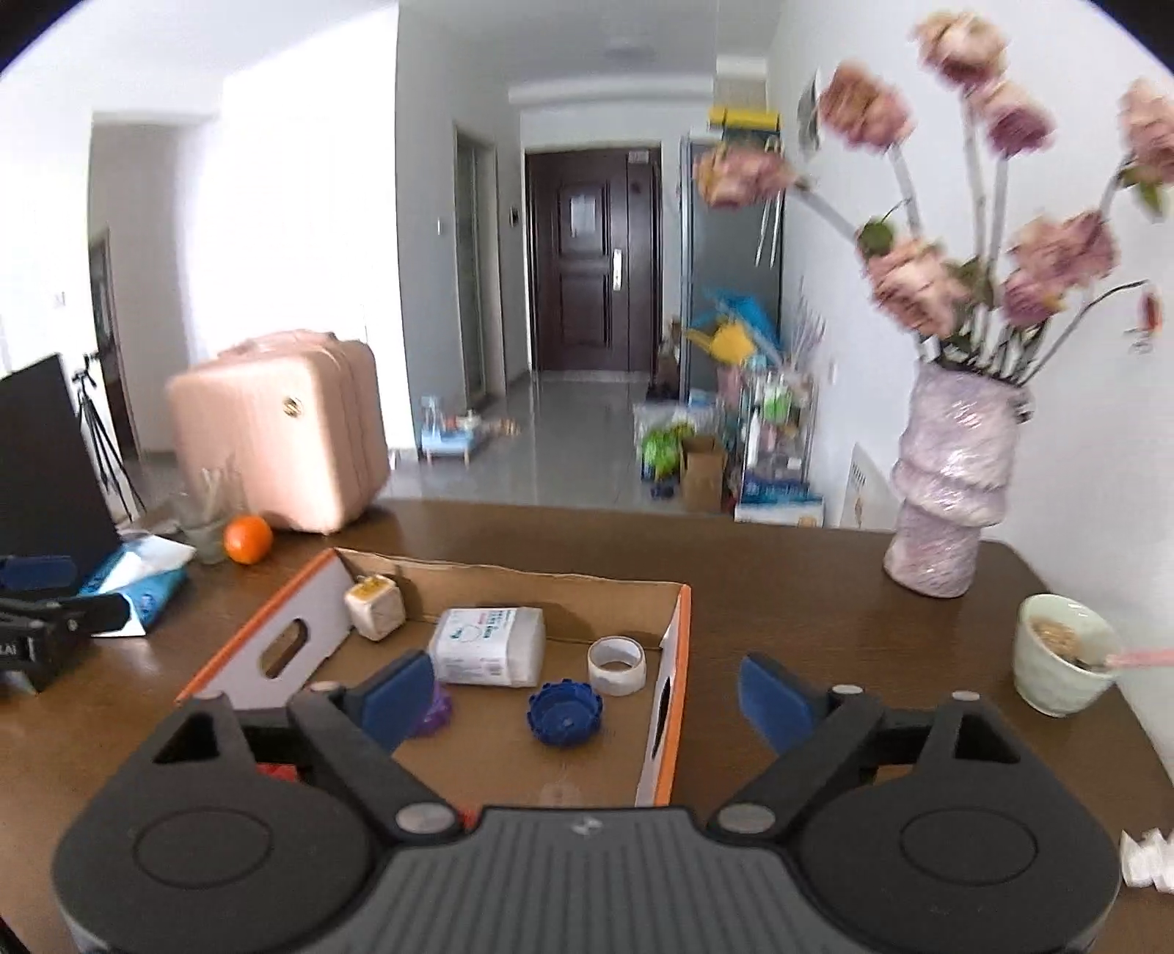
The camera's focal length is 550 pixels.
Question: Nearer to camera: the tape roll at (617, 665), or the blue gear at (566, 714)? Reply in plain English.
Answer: Between the tape roll at (617, 665) and the blue gear at (566, 714), the one that comes first in depth is the blue gear.

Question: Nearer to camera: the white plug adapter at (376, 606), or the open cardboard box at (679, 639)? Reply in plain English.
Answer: Between the white plug adapter at (376, 606) and the open cardboard box at (679, 639), the one that comes first in depth is the open cardboard box.

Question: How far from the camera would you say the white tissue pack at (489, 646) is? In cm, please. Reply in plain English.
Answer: Measured from the camera, the white tissue pack at (489, 646) is 39.4cm away.

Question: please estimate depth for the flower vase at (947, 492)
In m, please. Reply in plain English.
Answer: From the viewpoint of this photo, the flower vase at (947, 492) is 0.446m away.

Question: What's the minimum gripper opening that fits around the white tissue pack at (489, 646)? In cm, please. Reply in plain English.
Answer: The width across the white tissue pack at (489, 646) works out to 8.7cm.

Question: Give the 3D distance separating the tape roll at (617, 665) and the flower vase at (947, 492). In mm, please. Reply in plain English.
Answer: The distance from the tape roll at (617, 665) to the flower vase at (947, 492) is 355mm.

